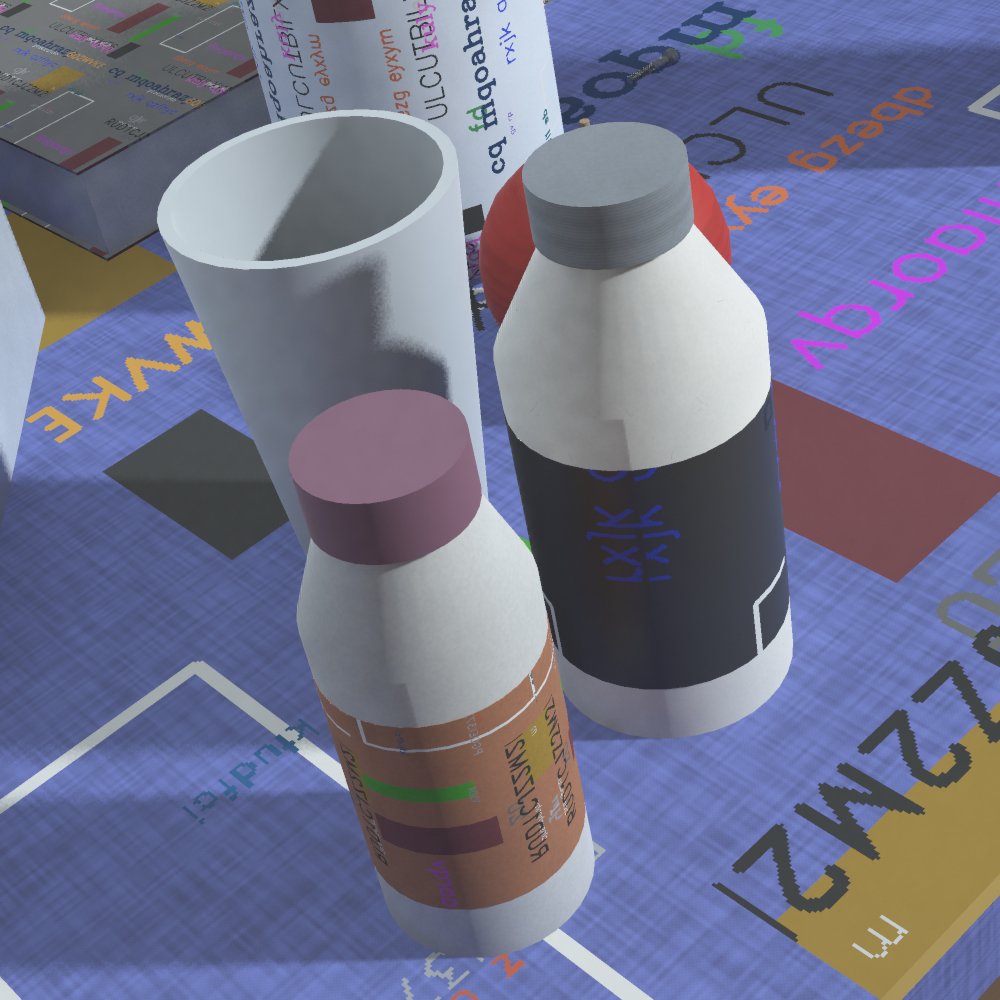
Depth reading at the cup @ x=334, y=299?
[A] 364 mm
[B] 243 mm
Answer: A
depth from camera for the bolt @ x=666, y=59
[A] 1133 mm
[B] 2089 mm
[C] 3852 mm
[D] 614 mm
Answer: D
I'd like the distance from the camera to the bottle @ x=438, y=678.
[A] 496 mm
[B] 299 mm
Answer: B
Looking at this photo, what's the depth of the spot at pixel x=78, y=917?
[A] 925 mm
[B] 585 mm
[C] 370 mm
[D] 234 mm
Answer: C
How far is the spot at pixel x=253, y=408 located from the cup @ x=334, y=299?
[A] 42 mm
[B] 24 mm
Answer: A
Say the depth of the spot at pixel x=609, y=872.
[A] 235 mm
[B] 357 mm
[C] 154 mm
Answer: B
